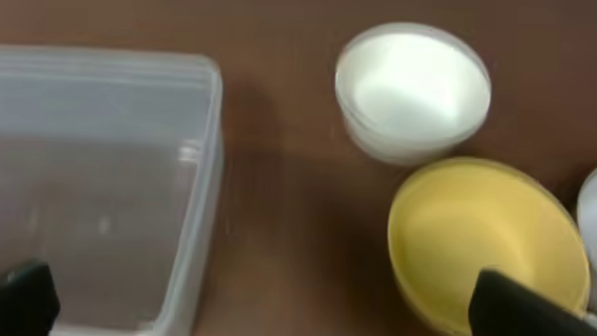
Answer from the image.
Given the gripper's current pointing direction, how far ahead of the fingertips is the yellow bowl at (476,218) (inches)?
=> about 7.9 in
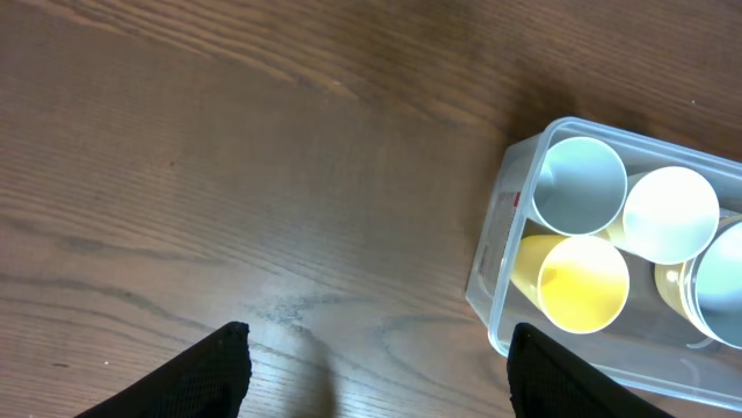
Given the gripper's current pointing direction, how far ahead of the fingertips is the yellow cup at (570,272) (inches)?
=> about 7.6 in
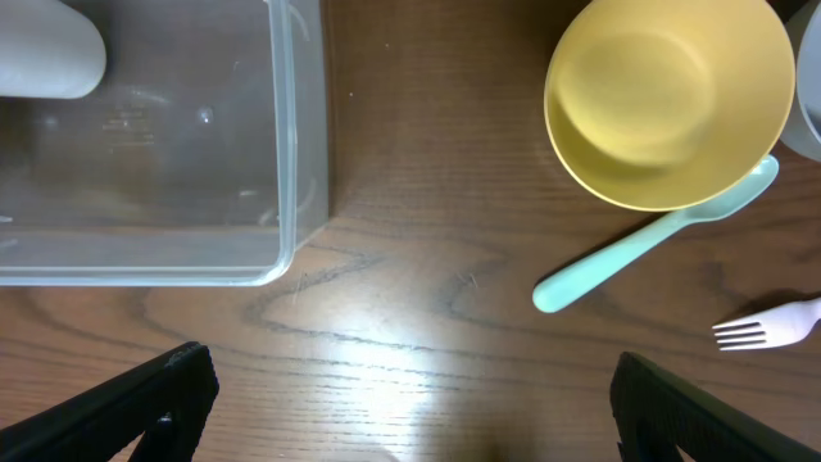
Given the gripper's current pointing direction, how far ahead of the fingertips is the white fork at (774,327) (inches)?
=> about 5.4 in
